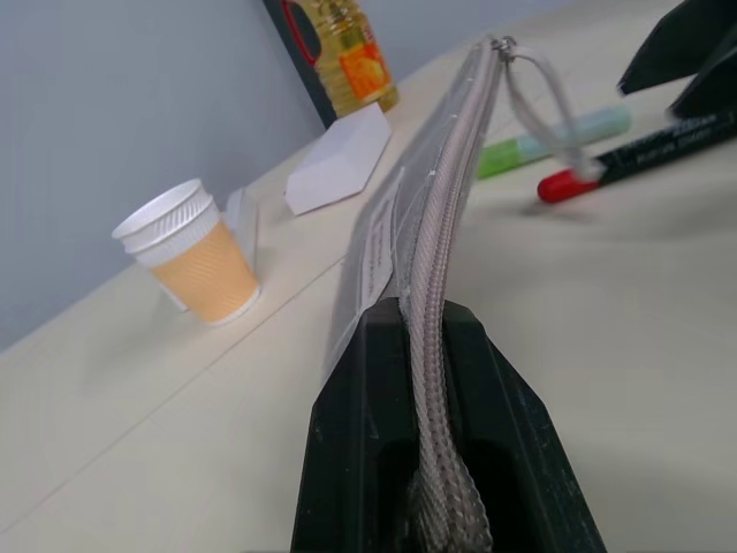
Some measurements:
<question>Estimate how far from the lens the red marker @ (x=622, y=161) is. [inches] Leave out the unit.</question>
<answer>10.4</answer>
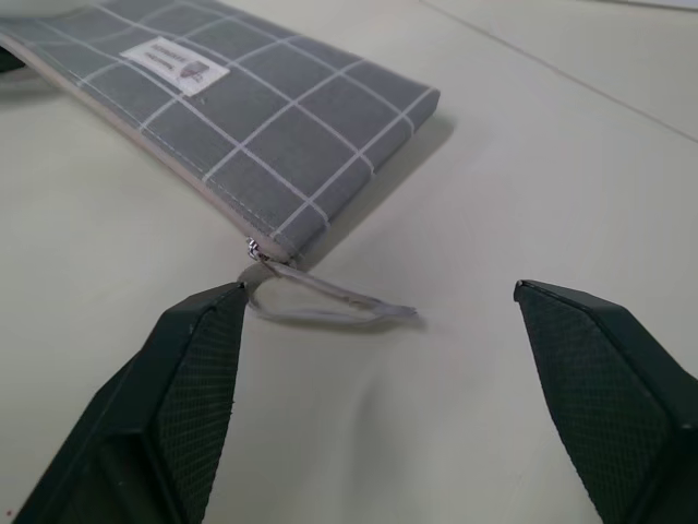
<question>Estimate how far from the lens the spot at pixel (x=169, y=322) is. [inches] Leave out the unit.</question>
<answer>2.9</answer>
